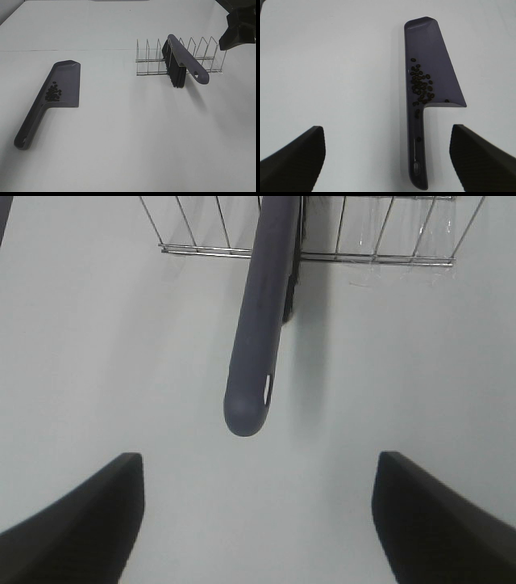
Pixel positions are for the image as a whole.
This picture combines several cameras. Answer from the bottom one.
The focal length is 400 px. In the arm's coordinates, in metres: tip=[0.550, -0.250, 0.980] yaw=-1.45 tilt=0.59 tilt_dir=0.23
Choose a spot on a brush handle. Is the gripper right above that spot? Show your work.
Brush handle: pixel (258, 333)
Going straight down, the gripper lands at: (271, 472)
Error right in the image ≈ -0.006 m
Error up in the image ≈ 0.086 m
Image right, in the arm's axes = (cos(yaw), sin(yaw)) = (cos(-1.45), sin(-1.45)) = (0.121, -0.993)
Image up, in the arm's axes = (-sin(yaw), cos(yaw)) = (0.993, 0.121)
Move = error right × image right + error up × image up = -0.006 × (0.121, -0.993) + 0.086 × (0.993, 0.121) = (0.085, 0.016) m
Goal = tip + move = (0.550, -0.250) + (0.085, 0.016) = (0.635, -0.234) m
Length of the move = √(0.085² + 0.016²) = 0.086 m
Lined up (within 0.02 m)? 0.086 ≥ 0.02, so no
